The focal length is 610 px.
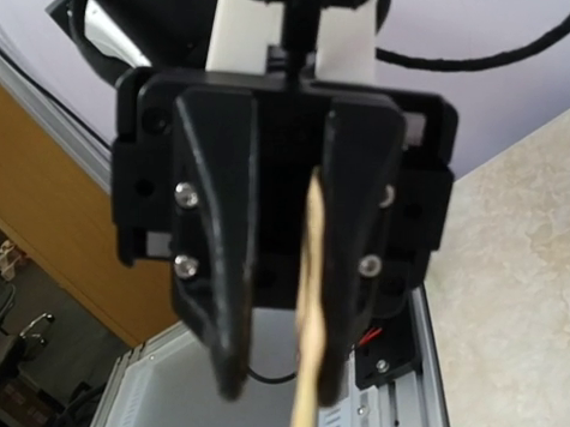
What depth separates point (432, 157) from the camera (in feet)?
0.602

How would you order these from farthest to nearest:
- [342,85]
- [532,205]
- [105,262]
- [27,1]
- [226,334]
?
[105,262] > [27,1] > [532,205] > [342,85] > [226,334]

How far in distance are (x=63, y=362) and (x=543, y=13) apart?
366.8 cm

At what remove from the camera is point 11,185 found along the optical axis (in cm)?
154.0

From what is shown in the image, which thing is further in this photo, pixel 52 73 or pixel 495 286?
pixel 52 73

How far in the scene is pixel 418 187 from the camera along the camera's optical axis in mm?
185

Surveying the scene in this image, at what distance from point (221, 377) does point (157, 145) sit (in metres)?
0.082

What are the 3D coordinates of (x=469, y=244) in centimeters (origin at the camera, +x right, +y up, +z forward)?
(19.6, -3.3, 63.6)

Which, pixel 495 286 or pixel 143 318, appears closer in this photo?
pixel 495 286

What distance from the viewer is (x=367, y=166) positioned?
0.138 metres

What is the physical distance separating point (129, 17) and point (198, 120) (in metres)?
0.109

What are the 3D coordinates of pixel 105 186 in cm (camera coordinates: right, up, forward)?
(-24.5, 3.6, 81.6)

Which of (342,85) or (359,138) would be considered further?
(342,85)

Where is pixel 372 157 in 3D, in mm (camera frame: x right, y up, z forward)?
(20, 13, 140)

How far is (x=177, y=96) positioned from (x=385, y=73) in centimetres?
59.9

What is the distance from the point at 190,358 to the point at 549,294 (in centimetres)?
54.2

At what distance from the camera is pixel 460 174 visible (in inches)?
30.79

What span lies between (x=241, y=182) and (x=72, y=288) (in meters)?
1.688

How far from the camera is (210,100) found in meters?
0.149

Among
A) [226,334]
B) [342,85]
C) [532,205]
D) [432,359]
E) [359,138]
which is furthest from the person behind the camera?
[532,205]

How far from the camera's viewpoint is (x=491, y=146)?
0.763m

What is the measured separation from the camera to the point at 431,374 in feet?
1.749

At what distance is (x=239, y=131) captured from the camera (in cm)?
14.2
